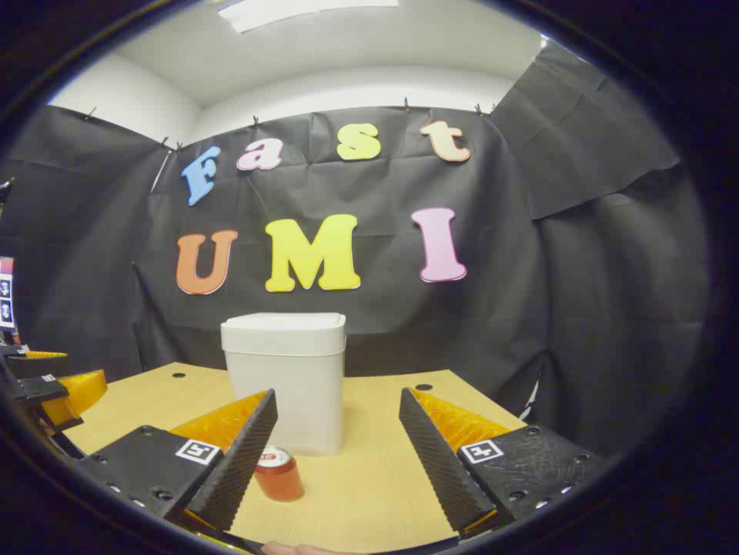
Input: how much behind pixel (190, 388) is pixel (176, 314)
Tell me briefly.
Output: 253 mm farther.
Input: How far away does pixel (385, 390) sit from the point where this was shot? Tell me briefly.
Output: 672 mm.
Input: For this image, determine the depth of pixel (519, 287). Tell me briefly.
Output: 787 mm or so.
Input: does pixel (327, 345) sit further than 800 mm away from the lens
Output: no
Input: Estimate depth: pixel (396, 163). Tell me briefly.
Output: Roughly 899 mm.
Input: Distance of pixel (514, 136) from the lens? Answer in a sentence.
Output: The camera is 745 mm from pixel (514, 136).
